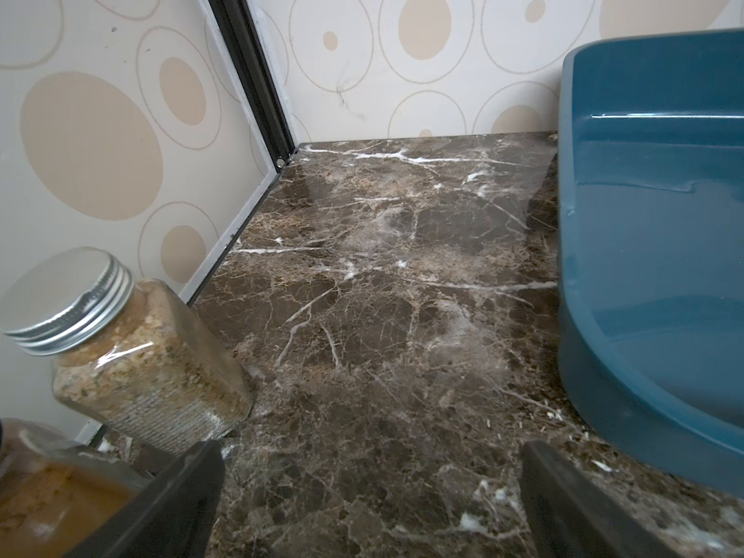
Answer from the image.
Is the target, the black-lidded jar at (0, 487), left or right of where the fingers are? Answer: left
